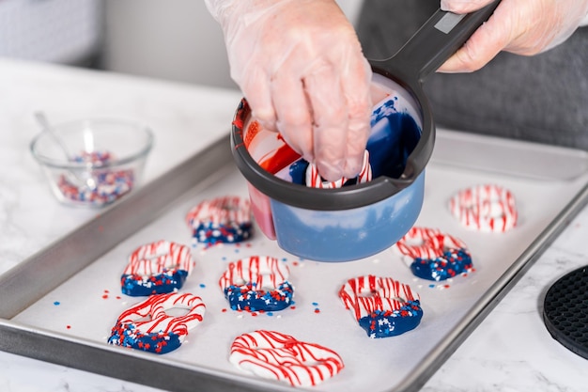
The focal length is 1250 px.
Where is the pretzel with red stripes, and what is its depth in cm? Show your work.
Pixel: (285, 358)
Opposite edges: (231, 348), (341, 368)
Apparent size = sqrt((341 - 231)**2 + (368 - 348)**2) = 112 px
Real size ~ 7.6 cm
Depth = focal length * real size / apparent size = 1250 * 7.6 / 112 = 84.8 cm
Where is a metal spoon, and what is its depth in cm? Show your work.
Pixel: (73, 175)
Opposite edges: (36, 112), (91, 189)
Apparent size = sqrt((91 - 36)**2 + (189 - 112)**2) = 95 px
Real size ~ 8.0 cm
Depth = focal length * real size / apparent size = 1250 * 8.0 / 95 = 105.3 cm
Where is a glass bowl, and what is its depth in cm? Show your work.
Pixel: (93, 159)
Opposite edges: (40, 165), (150, 149)
Apparent size = sqrt((150 - 40)**2 + (165 - 149)**2) = 111 px
Real size ~ 9.8 cm
Depth = focal length * real size / apparent size = 1250 * 9.8 / 111 = 110.4 cm
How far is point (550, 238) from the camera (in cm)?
96.6
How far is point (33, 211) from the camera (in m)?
1.053
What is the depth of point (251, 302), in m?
0.912
